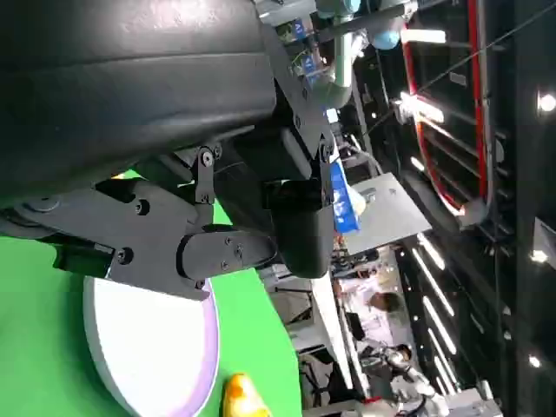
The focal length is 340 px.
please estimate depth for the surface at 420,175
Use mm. approximately 5591 mm
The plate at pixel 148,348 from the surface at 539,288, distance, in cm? approximately 420.2 cm
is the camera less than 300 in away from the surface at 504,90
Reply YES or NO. YES
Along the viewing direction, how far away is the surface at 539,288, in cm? approximately 343.1 cm
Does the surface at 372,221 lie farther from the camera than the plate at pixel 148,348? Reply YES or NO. YES
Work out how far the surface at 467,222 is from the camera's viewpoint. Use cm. approximately 456.5 cm
